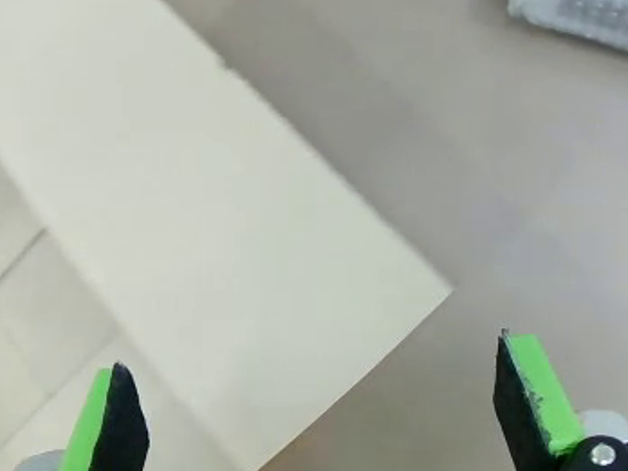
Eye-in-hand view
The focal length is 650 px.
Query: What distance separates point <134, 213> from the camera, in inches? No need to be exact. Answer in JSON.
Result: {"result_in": 12}
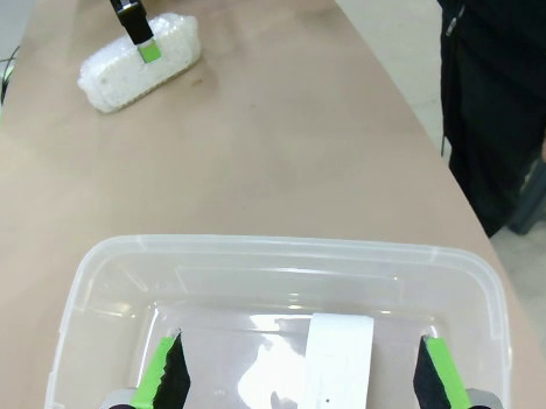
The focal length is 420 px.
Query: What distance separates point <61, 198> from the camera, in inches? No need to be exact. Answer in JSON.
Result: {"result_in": 20}
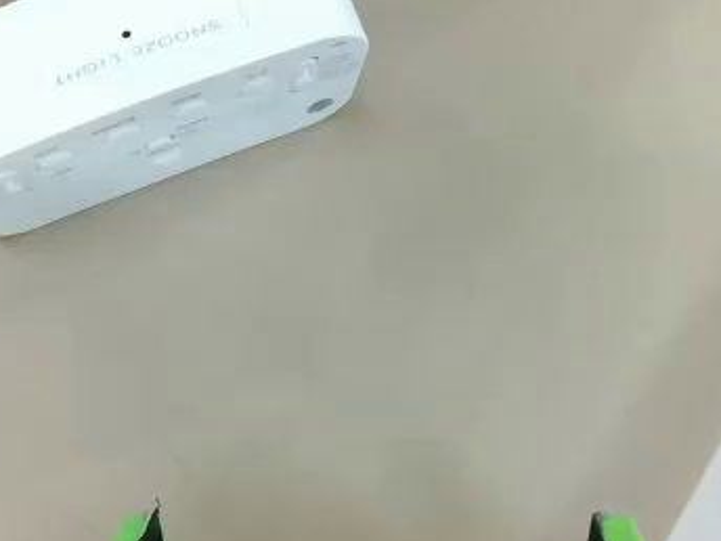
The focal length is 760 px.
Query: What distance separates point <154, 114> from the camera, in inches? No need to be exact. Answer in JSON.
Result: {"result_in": 8}
